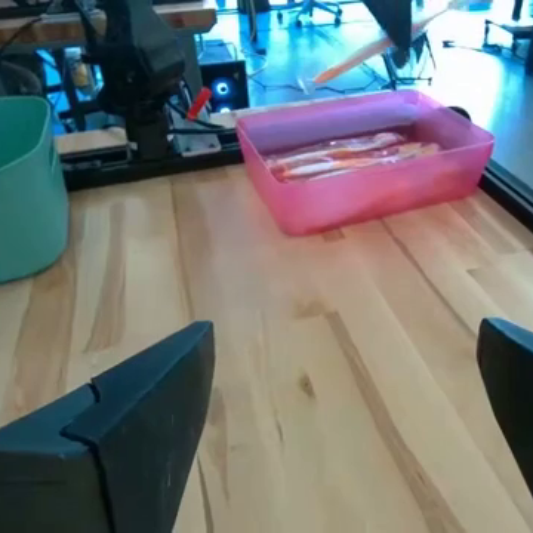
Distance from the fingertips to the pink bin at (320, 205): 37.9 cm.
